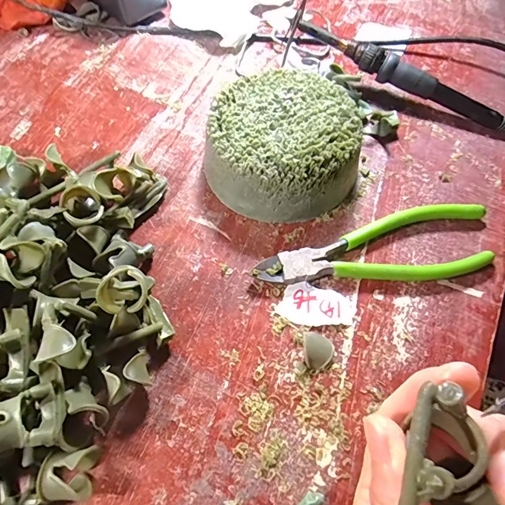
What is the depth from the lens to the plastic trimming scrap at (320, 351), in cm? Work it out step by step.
Edge pixels: (314, 332), (314, 371)
Real span parallel to the image plane ~ 2.3 cm
Span in pixels = 371 - 332 = 39 px
Focal length ~ 380 px
Distance = focal length * real span / span in pixels = 380 * 2.3 / 39 = 22.4 cm
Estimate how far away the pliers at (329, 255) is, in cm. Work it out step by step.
Edge pixels: (285, 285), (490, 250)
Real span parallel to the image plane ~ 13.5 cm
Span in pixels = sqrt((490 - 285)**2 + (285 - 250)**2) = 208 px
Distance = focal length * real span / span in pixels = 380 * 13.5 / 208 = 24.7 cm
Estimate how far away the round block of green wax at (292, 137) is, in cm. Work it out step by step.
Edge pixels: (204, 145), (361, 145)
Real span parallel to the image plane ~ 10.9 cm
Span in pixels = 361 - 204 = 157 px
Distance = focal length * real span / span in pixels = 380 * 10.9 / 157 = 26.4 cm
